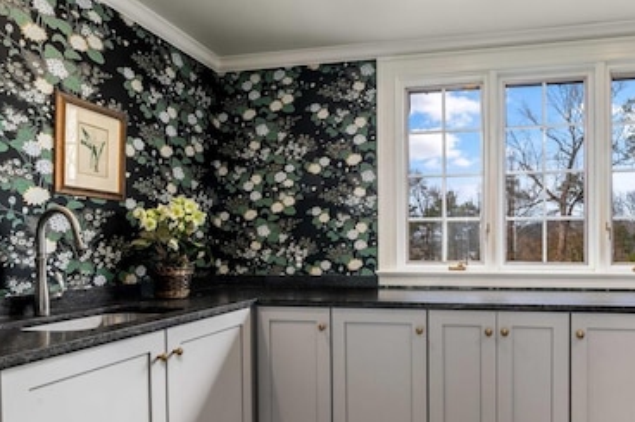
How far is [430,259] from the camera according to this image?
110 inches

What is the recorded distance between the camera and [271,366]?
228 centimetres

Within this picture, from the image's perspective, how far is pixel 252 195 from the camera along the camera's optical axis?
122 inches

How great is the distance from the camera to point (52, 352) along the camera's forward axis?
1.35 meters

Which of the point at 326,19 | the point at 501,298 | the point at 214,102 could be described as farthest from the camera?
the point at 214,102

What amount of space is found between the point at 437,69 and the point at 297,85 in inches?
33.8

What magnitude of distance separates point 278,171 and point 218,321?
1232 mm

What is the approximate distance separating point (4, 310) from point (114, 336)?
64 centimetres

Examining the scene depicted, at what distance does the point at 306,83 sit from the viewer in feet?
10.00

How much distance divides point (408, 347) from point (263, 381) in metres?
0.73

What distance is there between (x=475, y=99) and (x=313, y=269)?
1413 mm

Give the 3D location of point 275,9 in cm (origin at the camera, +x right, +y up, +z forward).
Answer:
(-18, 100, 257)

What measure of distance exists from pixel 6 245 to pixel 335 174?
160 centimetres

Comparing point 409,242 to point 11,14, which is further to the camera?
point 409,242

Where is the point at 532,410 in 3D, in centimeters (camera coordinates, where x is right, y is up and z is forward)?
(91, -85, 183)

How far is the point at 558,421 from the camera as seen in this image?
5.85 feet

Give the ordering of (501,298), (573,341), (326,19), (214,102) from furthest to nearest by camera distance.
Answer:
1. (214,102)
2. (326,19)
3. (501,298)
4. (573,341)

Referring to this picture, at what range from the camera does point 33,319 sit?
193cm

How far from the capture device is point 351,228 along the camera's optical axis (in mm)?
2869

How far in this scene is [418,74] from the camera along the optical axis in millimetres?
2825

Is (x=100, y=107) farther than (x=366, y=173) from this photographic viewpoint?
No

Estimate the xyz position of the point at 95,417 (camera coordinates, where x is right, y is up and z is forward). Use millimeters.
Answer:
(-631, -613, 1485)

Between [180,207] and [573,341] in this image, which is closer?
[573,341]
